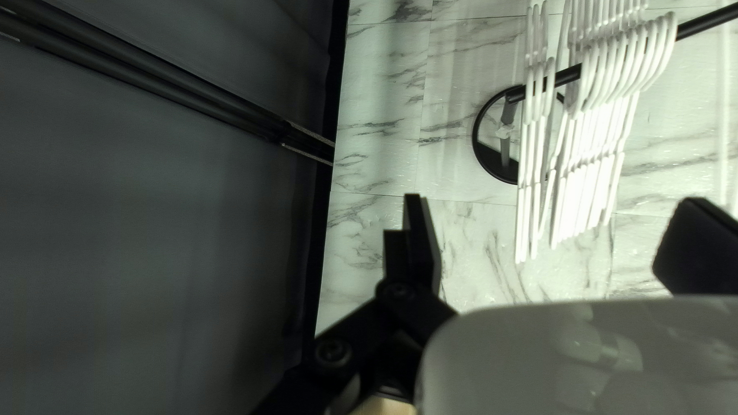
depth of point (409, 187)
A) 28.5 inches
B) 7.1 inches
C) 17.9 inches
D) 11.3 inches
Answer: A) 28.5 inches
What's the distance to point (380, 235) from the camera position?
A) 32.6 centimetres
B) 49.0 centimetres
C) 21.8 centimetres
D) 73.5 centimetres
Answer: D) 73.5 centimetres
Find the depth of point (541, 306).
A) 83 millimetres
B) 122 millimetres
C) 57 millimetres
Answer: A) 83 millimetres
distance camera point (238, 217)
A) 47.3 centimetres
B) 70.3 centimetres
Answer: B) 70.3 centimetres
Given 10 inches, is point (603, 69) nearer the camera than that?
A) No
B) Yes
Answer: A) No
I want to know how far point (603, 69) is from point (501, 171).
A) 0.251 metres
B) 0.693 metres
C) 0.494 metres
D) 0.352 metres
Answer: D) 0.352 metres
